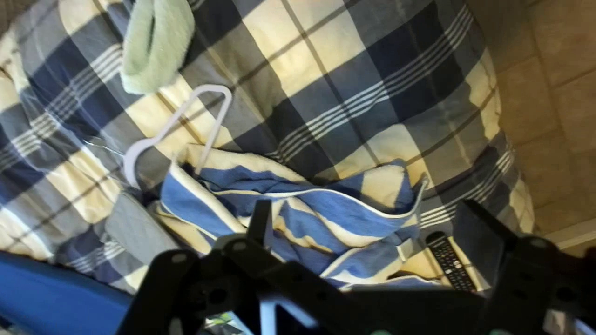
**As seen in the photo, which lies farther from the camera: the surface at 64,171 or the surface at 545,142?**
The surface at 545,142

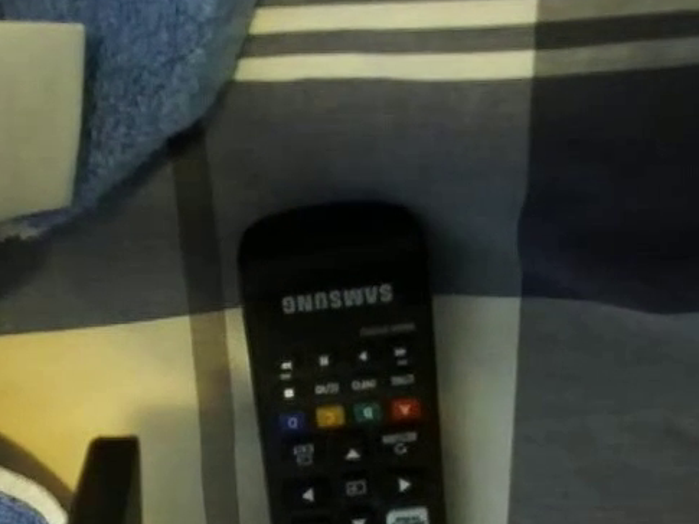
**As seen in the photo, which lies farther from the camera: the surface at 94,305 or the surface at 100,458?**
The surface at 94,305

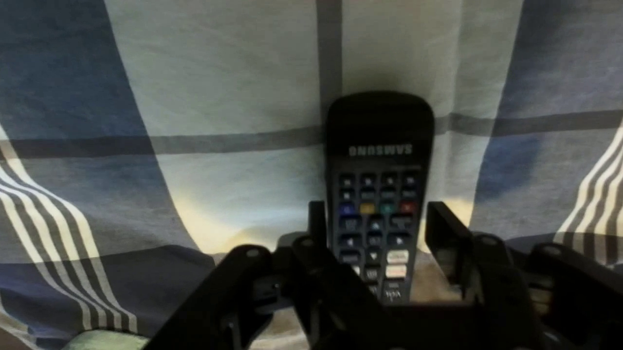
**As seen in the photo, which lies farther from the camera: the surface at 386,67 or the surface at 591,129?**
The surface at 591,129

